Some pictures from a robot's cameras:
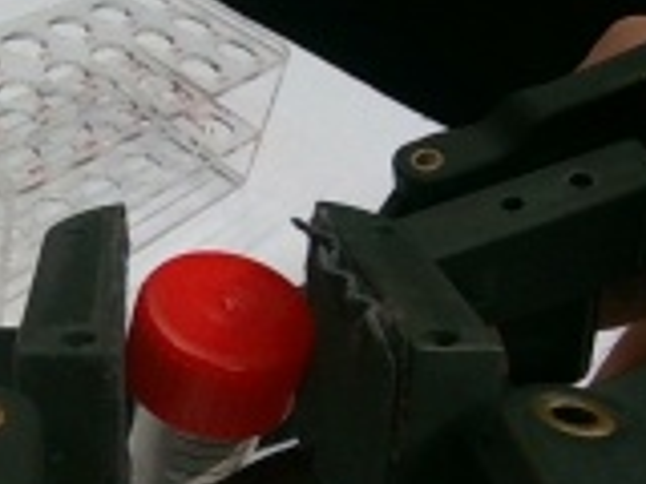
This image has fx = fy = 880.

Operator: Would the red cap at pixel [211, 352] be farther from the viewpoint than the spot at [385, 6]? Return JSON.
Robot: {"value": false}
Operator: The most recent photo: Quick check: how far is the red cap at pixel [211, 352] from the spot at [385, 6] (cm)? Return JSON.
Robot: {"value_cm": 102.5}
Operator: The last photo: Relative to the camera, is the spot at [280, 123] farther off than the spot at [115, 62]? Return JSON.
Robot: {"value": true}
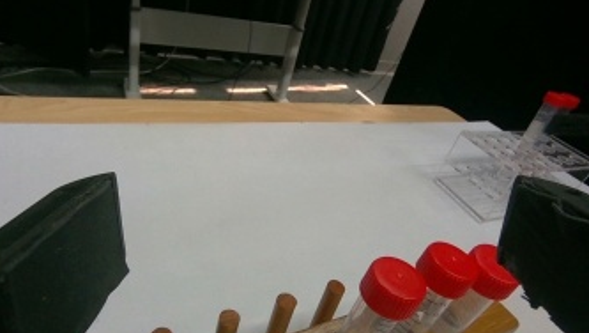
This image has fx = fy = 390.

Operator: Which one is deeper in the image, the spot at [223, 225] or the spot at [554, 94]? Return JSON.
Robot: {"value": "spot at [554, 94]"}
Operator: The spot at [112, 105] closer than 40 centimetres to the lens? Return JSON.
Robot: {"value": false}
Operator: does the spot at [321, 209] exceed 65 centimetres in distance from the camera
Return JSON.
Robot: {"value": false}
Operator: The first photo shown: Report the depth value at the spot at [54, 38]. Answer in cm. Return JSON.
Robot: {"value_cm": 32.6}
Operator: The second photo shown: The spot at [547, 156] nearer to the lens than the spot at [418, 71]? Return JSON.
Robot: {"value": true}
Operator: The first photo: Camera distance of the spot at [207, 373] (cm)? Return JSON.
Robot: {"value_cm": 9.4}
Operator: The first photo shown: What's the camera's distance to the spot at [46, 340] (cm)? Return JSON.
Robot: {"value_cm": 7.3}
